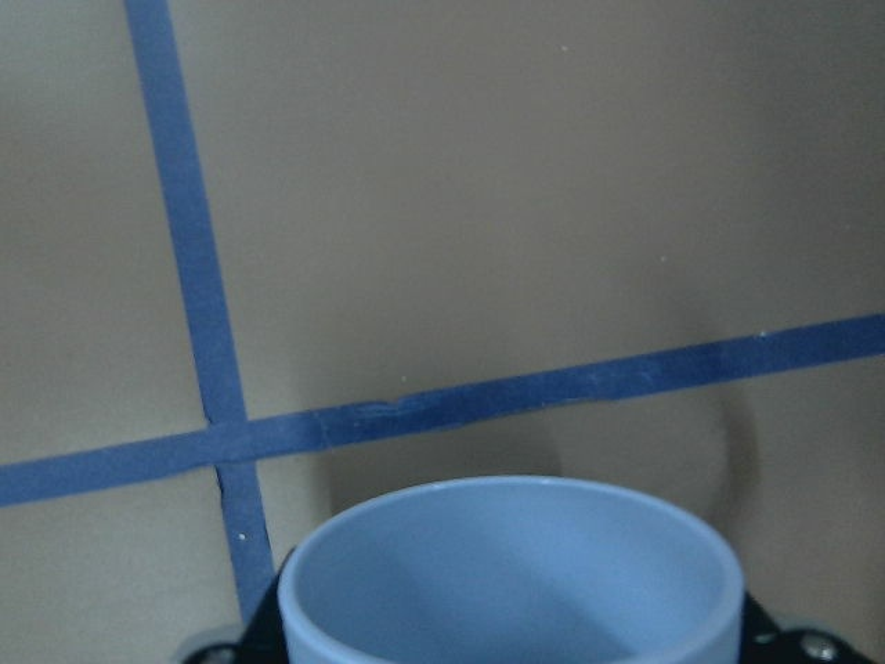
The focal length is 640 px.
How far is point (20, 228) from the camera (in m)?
0.152
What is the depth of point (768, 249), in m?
0.152
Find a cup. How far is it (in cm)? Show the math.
Location: (480, 570)
Edges: (282, 569), (740, 569)
Apparent size = 740 − 282 = 458 px
Real size ≈ 8.9 cm
Depth = focal length × real size / apparent size = 640 × 8.9 / 458 = 12.4 cm
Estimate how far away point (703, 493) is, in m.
0.155
